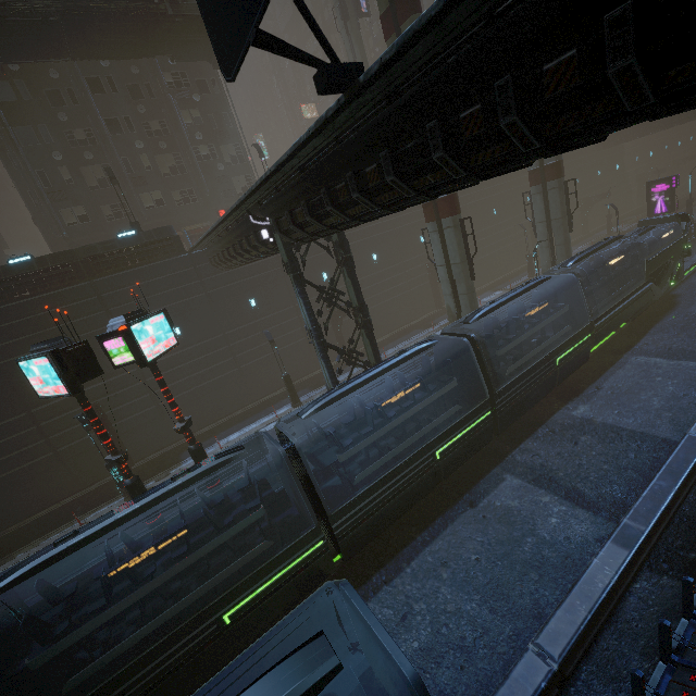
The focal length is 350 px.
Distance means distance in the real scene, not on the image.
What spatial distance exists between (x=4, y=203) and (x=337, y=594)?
8220cm

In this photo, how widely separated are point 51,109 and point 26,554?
32.2 m

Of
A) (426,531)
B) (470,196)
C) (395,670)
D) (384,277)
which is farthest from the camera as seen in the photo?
(470,196)

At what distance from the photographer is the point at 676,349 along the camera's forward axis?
746 inches

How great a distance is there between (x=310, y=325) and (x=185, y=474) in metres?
7.62

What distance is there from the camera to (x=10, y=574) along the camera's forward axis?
7.97 metres

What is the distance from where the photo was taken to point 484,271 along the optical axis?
40.0 metres

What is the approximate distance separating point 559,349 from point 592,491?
673cm

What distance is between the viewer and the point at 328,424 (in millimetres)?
13312

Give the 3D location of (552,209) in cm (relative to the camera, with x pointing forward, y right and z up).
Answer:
(2423, 1428, 966)

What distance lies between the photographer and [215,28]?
19.1 feet

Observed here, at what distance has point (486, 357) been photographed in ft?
49.9

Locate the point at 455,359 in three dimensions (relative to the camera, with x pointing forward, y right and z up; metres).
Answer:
(14.83, 4.56, -0.49)

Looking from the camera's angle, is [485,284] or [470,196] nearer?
[470,196]

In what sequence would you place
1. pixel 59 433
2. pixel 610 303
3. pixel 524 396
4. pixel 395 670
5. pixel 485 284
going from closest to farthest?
1. pixel 395 670
2. pixel 524 396
3. pixel 610 303
4. pixel 59 433
5. pixel 485 284

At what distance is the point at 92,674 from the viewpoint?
8.75 m

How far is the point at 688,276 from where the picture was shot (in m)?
27.4

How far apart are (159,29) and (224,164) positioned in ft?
35.2

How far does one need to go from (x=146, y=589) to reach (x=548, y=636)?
9855mm

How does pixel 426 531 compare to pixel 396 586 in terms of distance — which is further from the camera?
pixel 426 531

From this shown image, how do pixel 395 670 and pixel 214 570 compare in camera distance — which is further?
pixel 214 570

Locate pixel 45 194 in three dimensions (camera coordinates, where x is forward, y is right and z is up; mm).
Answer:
(26828, -23349, 11863)

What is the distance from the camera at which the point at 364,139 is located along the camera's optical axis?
23.4 ft
